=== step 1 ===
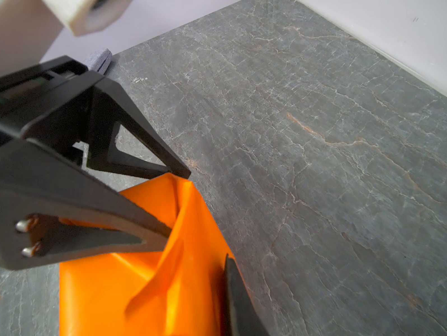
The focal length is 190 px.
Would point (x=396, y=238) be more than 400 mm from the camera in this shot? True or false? False.
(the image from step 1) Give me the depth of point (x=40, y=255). Approx. 86 mm.
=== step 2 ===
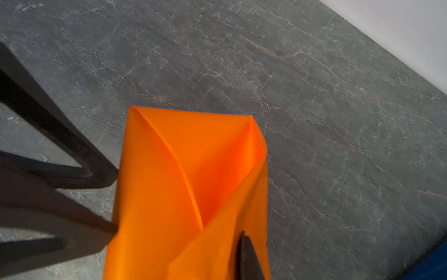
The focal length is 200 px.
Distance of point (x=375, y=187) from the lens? Approx. 254 mm.
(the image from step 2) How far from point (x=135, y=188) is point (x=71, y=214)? Approx. 26 mm.
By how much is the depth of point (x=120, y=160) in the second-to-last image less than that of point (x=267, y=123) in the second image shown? 135 mm.
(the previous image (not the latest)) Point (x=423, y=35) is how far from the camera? Approx. 292 mm.
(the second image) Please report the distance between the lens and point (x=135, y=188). Approx. 102 mm.
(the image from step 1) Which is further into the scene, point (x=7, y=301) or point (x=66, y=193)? Point (x=7, y=301).
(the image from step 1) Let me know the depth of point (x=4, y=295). Approx. 239 mm.
